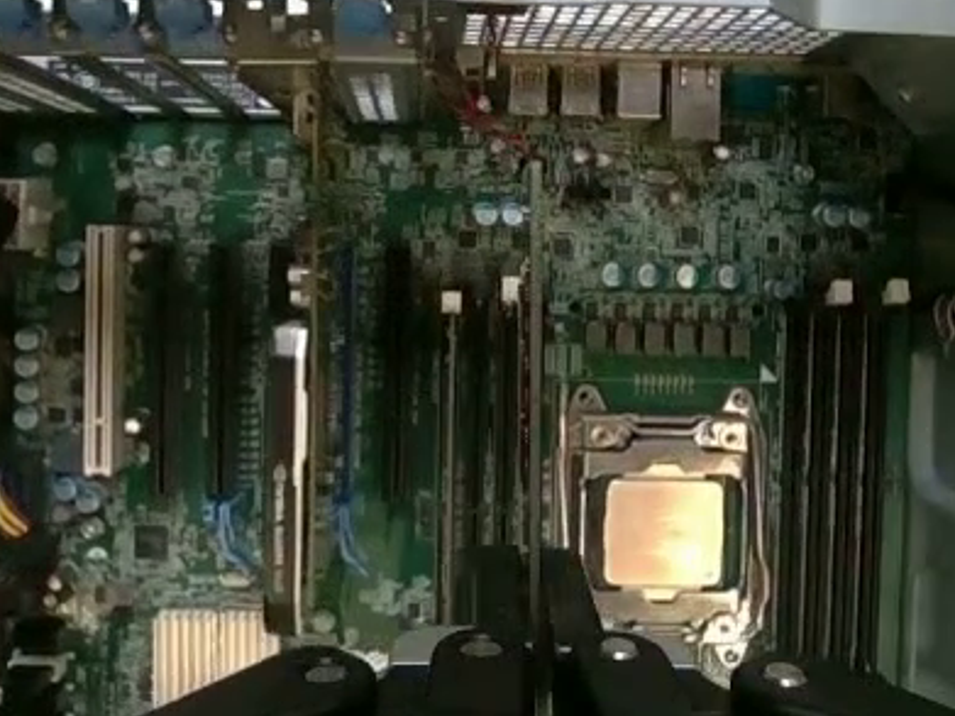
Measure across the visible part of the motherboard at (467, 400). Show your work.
Real size ≈ 27.6 cm
Endpoints: (12, 435), (784, 376)
Size in pixels = sqrt((784 - 12)^2 + (435 - 376)^2) = 774 px
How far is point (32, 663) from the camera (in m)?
0.34
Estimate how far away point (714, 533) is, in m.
0.34
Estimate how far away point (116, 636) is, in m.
0.34
